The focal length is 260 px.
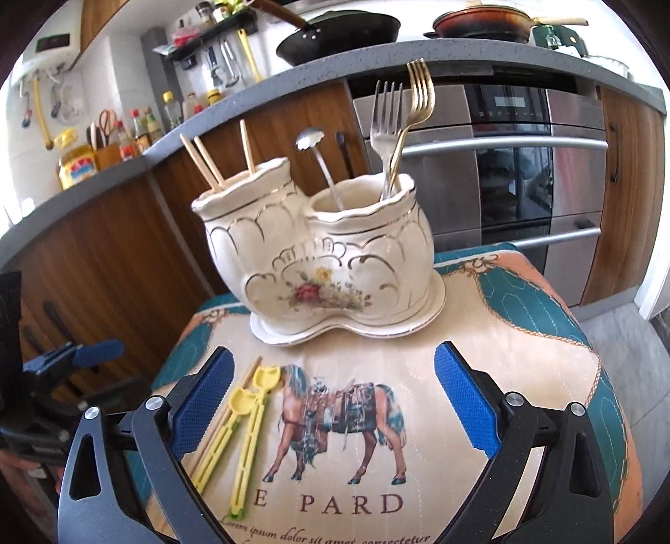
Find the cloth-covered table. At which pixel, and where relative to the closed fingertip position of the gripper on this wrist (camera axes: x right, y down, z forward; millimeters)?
(503, 335), offset (131, 10, 40)

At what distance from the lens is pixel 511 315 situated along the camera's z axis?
0.18 meters

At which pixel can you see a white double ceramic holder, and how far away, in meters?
(323,259), 0.170 meters

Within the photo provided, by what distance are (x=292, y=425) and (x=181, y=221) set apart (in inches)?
21.81

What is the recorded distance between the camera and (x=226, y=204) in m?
0.15

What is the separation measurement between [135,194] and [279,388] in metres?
0.53

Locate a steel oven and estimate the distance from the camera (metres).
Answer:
(524, 167), 0.372 metres

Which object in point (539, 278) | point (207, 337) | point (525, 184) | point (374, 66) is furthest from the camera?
point (525, 184)

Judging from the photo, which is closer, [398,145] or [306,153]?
[398,145]

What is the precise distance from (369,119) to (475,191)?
23.8cm

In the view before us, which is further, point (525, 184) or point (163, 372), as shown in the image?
point (525, 184)

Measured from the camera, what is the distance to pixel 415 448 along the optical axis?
12.7cm

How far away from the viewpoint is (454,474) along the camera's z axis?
0.339 feet

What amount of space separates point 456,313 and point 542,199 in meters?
0.44

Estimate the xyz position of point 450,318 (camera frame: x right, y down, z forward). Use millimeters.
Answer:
(98, 36, 203)

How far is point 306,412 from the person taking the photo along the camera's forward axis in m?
0.17

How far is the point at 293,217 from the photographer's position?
0.562 ft

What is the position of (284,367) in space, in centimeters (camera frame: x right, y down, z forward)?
(-4.5, 8.0, 21.5)

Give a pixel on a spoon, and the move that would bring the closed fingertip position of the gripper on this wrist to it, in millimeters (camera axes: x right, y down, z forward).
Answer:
[312,139], offset (-20, -151, 65)

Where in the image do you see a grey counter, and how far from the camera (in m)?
(293, 70), 0.313 m

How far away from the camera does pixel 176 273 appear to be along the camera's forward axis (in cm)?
53.2

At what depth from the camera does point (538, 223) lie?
1.422 ft
